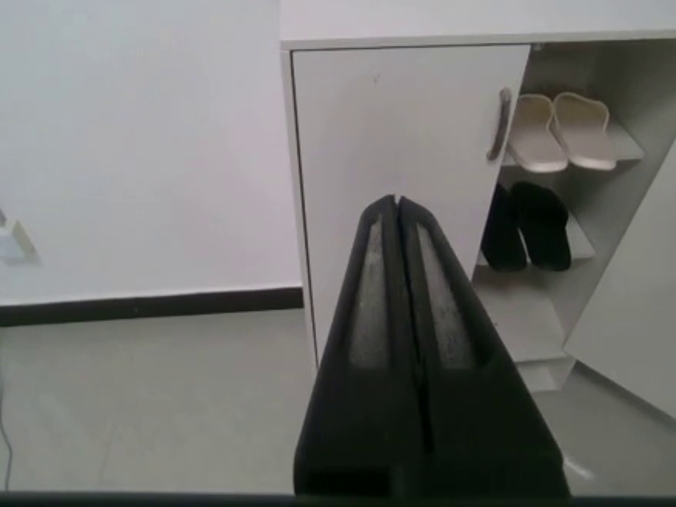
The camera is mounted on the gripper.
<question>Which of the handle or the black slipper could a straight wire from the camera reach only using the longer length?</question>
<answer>The black slipper.</answer>
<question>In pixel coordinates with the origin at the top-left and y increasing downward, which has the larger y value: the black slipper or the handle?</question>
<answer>The black slipper.</answer>
